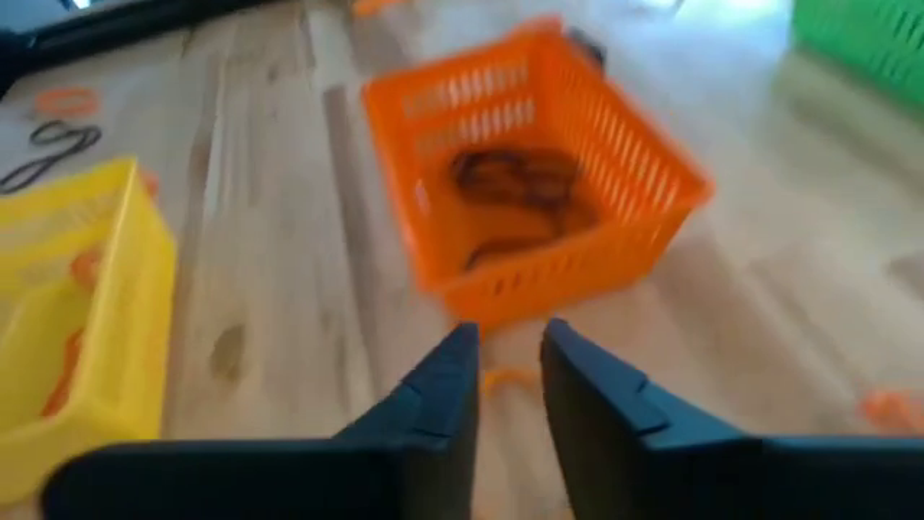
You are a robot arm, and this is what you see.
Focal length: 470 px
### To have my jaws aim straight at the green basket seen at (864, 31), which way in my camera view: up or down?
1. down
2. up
2

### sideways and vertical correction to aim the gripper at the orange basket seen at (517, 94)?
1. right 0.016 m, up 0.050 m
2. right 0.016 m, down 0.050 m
1

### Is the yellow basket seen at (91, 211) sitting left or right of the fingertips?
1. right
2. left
2

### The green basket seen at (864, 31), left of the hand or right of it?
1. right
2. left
1

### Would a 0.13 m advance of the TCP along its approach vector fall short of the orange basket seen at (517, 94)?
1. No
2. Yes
2

